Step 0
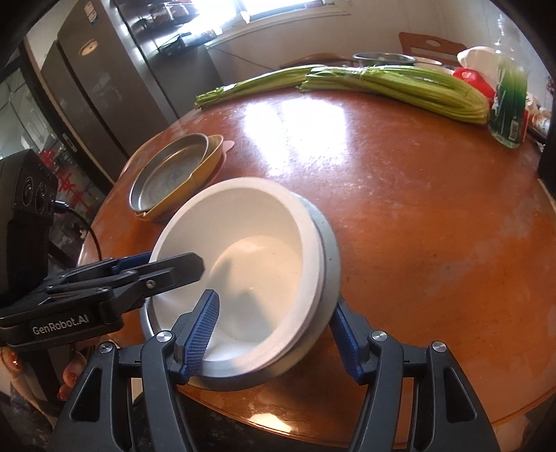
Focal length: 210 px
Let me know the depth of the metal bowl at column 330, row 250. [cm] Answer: 10.2cm
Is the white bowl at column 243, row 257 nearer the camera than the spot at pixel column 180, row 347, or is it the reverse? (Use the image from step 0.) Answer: the spot at pixel column 180, row 347
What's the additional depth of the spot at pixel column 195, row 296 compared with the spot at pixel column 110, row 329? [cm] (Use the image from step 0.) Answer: 7.3cm
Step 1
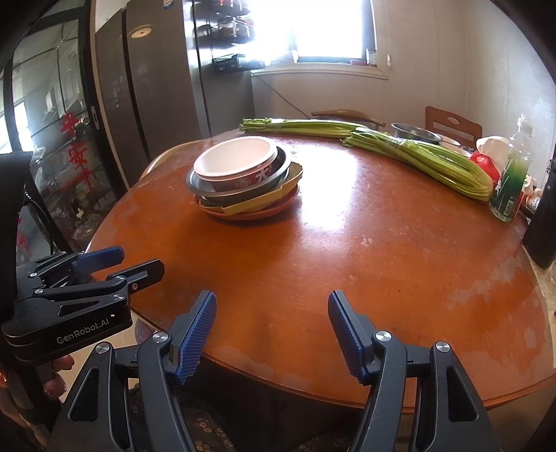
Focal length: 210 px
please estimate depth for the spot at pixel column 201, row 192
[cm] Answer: 24.2cm
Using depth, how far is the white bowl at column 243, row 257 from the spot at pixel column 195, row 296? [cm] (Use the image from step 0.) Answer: 4.5cm
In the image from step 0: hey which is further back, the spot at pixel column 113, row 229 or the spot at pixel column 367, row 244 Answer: the spot at pixel column 113, row 229
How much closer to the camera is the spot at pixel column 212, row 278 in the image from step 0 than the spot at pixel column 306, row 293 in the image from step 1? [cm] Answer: 5.1cm
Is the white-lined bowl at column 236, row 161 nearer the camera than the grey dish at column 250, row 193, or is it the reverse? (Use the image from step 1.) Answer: the grey dish
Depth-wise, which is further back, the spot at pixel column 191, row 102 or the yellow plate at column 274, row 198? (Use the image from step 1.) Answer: the spot at pixel column 191, row 102
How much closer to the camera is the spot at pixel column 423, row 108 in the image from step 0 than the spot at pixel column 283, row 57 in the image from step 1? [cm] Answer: 80.8cm
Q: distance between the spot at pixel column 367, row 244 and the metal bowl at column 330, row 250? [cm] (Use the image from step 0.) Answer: 7.2cm
